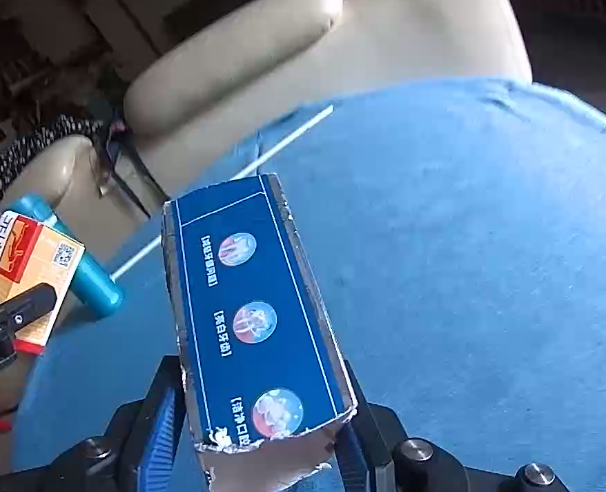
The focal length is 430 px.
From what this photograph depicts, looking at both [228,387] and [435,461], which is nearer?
[435,461]

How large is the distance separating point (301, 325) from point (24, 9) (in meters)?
5.438

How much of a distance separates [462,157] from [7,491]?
0.475 metres

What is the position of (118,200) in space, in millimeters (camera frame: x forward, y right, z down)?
(911, -424, -108)

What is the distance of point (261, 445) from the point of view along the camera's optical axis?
0.087 m

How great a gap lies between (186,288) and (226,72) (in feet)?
2.426

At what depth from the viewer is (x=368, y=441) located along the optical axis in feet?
0.273

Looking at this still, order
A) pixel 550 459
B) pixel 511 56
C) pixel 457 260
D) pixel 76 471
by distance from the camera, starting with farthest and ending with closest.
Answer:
pixel 511 56, pixel 457 260, pixel 550 459, pixel 76 471

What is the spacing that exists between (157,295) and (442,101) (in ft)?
1.599

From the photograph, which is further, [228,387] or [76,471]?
[228,387]

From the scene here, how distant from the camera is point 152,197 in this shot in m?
0.919

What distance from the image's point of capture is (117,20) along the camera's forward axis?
12.652ft

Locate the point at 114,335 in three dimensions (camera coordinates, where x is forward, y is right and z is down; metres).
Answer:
(0.513, -0.247, 0.119)

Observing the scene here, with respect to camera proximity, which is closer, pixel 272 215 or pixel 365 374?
pixel 272 215

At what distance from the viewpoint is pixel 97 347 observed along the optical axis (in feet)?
1.679

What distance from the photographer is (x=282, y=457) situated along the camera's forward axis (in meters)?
0.093

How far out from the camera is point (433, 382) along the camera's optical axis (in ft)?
0.855

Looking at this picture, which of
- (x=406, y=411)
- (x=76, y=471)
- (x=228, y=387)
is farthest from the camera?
(x=406, y=411)

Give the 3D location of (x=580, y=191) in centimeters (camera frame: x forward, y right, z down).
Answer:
(31.2, 24.5, -4.8)

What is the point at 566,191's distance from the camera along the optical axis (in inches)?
12.66

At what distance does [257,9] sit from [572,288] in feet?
2.417

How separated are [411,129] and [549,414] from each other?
429 millimetres

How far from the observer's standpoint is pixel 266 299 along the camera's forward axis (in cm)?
11.2
